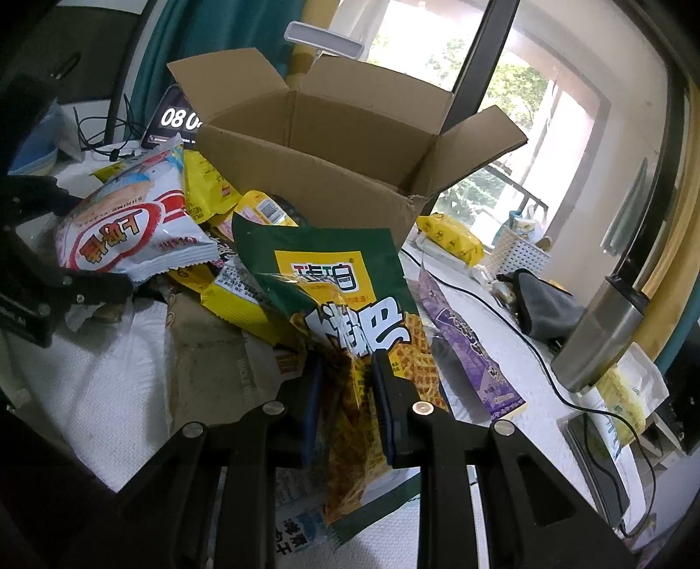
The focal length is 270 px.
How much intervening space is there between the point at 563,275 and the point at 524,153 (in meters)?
1.185

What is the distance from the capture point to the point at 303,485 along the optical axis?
9.5 cm

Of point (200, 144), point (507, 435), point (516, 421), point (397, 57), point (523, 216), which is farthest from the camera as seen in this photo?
point (397, 57)

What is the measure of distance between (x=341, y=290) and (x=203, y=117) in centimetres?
28.3

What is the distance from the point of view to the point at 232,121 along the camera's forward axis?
0.291 meters

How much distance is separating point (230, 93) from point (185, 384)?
1.183ft

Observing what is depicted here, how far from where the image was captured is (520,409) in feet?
0.660

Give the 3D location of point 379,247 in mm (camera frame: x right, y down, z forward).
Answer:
(22, -25, 172)

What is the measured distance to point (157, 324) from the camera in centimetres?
15.3

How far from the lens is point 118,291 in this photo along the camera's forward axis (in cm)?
11.8

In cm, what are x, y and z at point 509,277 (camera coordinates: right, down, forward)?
(30.6, -1.6, 43.8)

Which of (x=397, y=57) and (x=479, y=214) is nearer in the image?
(x=397, y=57)

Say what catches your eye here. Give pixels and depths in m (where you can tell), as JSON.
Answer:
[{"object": "green snack bag", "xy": [332, 302], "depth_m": 0.117}, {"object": "white table", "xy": [100, 385]}]

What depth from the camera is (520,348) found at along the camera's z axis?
1.009 ft

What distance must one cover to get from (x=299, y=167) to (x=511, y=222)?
439 mm

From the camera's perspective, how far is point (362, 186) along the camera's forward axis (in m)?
0.233

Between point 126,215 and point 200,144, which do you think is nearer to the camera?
point 126,215

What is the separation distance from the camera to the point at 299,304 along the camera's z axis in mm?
114
